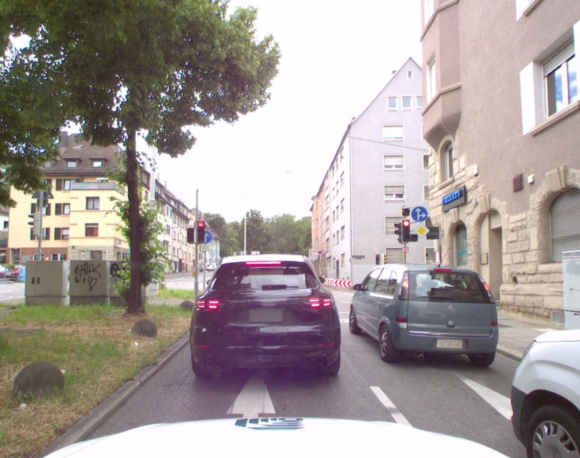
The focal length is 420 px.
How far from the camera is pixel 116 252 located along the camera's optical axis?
46407 millimetres

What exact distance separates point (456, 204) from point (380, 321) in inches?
400

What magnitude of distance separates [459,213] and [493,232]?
196cm

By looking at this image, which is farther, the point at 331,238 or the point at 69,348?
the point at 331,238

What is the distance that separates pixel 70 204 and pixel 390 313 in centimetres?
4783

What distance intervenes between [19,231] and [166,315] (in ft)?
160

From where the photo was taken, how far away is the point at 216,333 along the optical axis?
4999 mm

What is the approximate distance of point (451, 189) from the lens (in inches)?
647

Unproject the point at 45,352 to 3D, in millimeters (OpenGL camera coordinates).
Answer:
(-3435, -1712, -5531)

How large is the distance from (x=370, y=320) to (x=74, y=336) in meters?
5.10

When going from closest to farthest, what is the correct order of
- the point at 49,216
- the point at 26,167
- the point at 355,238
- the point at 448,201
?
the point at 26,167 → the point at 448,201 → the point at 355,238 → the point at 49,216

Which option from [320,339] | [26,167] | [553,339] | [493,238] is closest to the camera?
[553,339]

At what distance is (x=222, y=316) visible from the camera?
5.04 metres

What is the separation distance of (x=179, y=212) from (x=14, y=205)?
6733 cm

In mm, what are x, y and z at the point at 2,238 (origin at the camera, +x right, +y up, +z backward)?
(-38526, -1309, -53520)

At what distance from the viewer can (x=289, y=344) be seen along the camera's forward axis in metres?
4.94

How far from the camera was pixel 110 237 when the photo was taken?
45695mm

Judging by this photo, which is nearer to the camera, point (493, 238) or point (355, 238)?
point (493, 238)

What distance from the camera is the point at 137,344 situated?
6810 mm

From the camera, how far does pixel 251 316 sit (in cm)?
488

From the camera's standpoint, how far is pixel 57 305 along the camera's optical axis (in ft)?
34.7

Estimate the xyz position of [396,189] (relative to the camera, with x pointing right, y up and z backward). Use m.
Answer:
(9.09, 3.33, -37.35)

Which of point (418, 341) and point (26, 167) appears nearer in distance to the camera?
point (418, 341)
